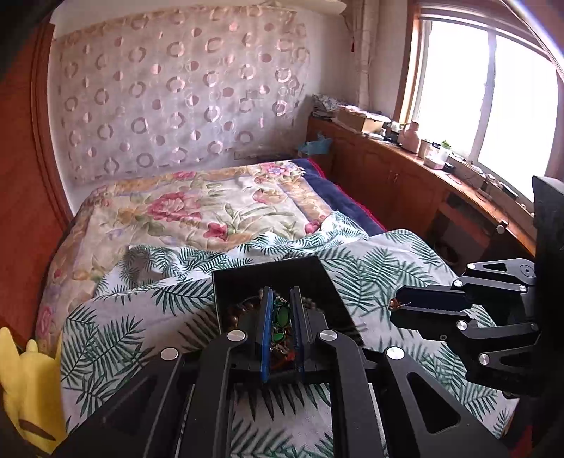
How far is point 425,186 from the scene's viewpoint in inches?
44.03

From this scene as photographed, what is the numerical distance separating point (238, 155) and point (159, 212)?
128.3cm

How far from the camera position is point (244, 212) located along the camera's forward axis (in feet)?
3.072

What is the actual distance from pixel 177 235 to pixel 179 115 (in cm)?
132.6

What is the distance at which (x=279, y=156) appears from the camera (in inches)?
80.65

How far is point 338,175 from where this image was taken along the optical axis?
183.4cm

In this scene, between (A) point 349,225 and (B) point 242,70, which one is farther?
(B) point 242,70

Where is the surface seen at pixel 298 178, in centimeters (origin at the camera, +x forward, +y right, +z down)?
(124.9, 9.9, -36.5)

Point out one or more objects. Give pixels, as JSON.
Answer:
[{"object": "yellow plush", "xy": [28, 387]}, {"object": "green-stone necklace", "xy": [280, 315]}]

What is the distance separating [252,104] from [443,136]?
169.3 centimetres

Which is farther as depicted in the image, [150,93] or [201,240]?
[150,93]

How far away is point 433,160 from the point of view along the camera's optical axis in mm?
1099

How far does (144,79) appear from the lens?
43.38 inches

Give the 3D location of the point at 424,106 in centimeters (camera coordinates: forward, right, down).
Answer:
(132.2, 125.8, -117.9)

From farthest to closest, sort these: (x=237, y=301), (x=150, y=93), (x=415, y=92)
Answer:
1. (x=415, y=92)
2. (x=150, y=93)
3. (x=237, y=301)

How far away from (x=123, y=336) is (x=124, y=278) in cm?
47.8

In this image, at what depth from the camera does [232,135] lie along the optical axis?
1798 millimetres

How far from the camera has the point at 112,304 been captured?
231 millimetres
